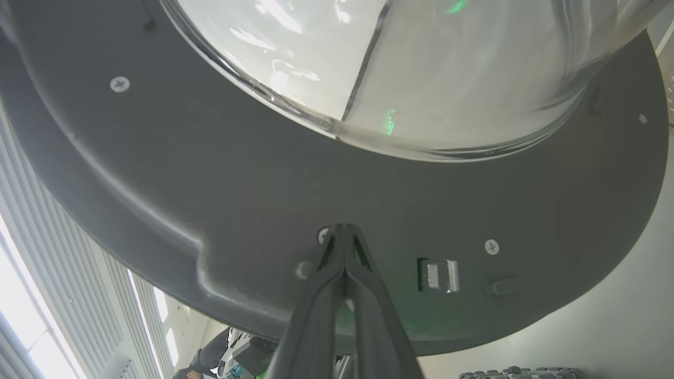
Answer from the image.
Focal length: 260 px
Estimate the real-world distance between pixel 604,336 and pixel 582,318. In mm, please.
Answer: 37 millimeters
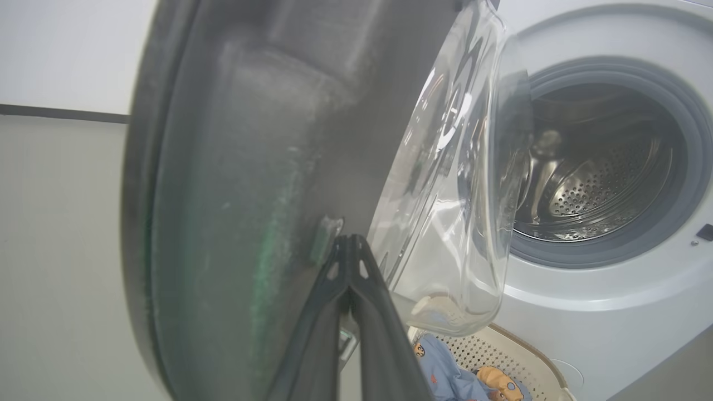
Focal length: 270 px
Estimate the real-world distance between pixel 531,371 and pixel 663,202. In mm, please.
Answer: 370 millimeters
